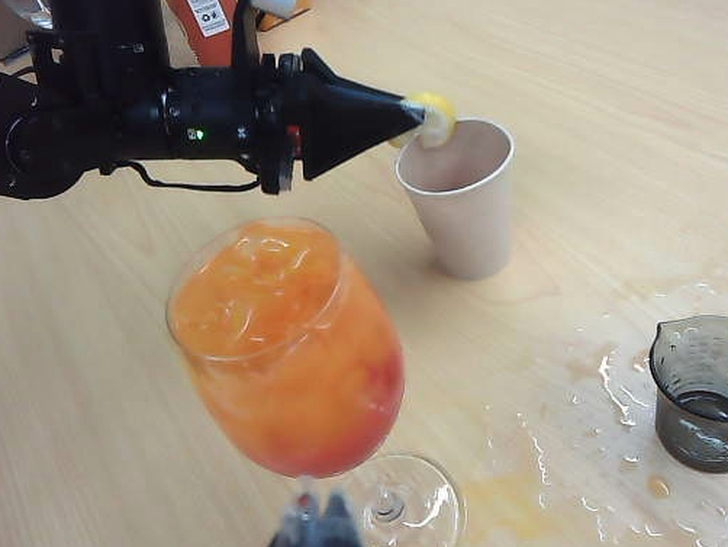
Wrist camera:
> How far is point (x=286, y=441) from where the picture was taken? Answer in cm. Digits only.
22.8
> How far is point (x=701, y=395) from where the picture was taken? Answer in cm. Digits only.
35.7
> How far is point (x=501, y=248) from where the picture was taken? Answer in cm. Digits only.
44.9
> How far is point (x=335, y=402) from where the picture was taken? Answer in cm. Digits only.
22.3
> How far is point (x=280, y=508) from where the picture was taken? Answer in cm. Digits only.
39.2
> How far is point (x=357, y=541) from where the picture was taken? Answer in cm. Digits only.
36.5
